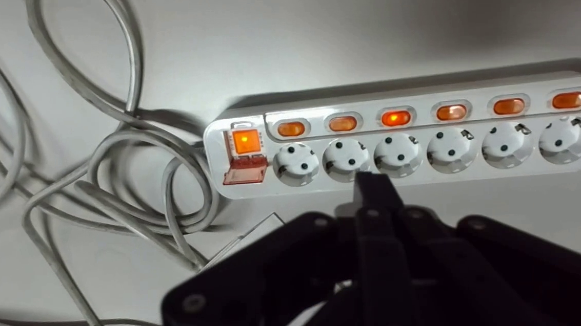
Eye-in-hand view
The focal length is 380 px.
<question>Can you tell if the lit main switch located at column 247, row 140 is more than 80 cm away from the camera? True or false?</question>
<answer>False</answer>
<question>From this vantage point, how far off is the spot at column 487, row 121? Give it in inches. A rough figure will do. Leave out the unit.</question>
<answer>11</answer>
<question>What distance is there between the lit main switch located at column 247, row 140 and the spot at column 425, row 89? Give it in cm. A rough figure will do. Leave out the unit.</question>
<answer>15</answer>
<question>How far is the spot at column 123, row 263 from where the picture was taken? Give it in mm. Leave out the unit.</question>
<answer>424</answer>
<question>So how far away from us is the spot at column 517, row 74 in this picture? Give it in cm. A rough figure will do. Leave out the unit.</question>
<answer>31</answer>
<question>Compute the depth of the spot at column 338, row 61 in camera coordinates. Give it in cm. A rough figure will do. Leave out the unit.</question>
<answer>32</answer>
